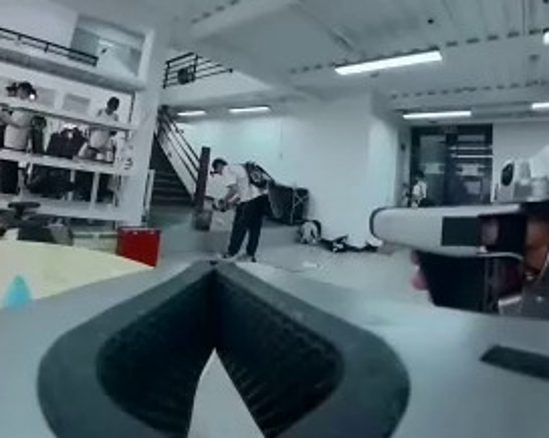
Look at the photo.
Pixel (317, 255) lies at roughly 5.1 metres from the camera.
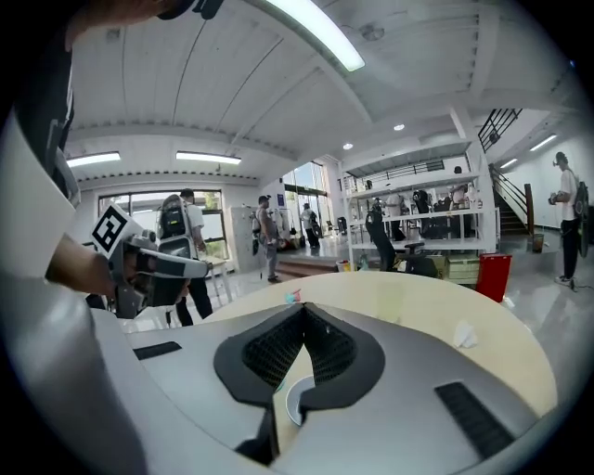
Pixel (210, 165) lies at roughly 2.9 metres from the camera.
